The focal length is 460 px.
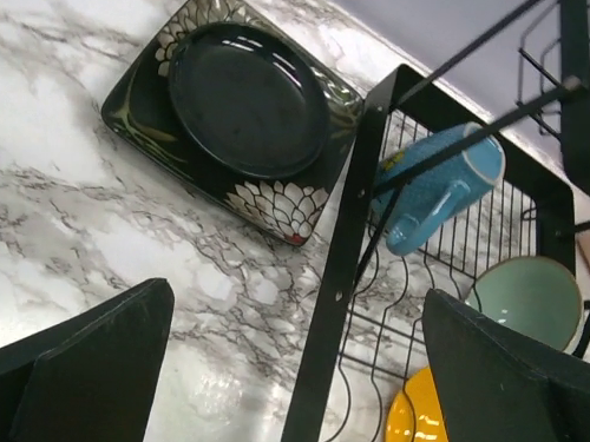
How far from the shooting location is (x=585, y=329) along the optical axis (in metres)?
0.444

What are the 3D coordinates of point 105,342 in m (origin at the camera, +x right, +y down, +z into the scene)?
(-0.043, 0.028, 0.105)

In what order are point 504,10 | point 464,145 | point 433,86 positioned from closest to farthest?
point 464,145
point 433,86
point 504,10

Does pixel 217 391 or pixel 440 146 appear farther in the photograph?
pixel 440 146

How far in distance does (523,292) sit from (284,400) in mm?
259

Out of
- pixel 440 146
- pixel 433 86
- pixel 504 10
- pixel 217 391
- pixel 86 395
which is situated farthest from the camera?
pixel 504 10

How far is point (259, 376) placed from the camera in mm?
360

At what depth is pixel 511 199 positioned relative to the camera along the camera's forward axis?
590 mm

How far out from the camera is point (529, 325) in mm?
433

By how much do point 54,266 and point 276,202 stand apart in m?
0.179

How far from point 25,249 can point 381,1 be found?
0.455 metres

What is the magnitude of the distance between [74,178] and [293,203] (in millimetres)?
174

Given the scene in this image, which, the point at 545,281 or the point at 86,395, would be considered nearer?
the point at 86,395

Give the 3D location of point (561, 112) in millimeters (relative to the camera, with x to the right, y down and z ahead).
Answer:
(140, -57, 239)

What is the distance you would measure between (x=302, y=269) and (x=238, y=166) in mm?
105

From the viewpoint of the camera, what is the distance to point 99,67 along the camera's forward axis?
38.0 centimetres

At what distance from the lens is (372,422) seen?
39.4 centimetres

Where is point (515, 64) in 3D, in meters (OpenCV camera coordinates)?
(0.275, -0.196, 0.574)

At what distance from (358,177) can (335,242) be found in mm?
64

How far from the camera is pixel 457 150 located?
12.16 inches

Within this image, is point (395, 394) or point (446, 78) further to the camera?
point (446, 78)

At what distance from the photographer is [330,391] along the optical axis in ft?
1.262

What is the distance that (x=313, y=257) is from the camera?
0.420 metres
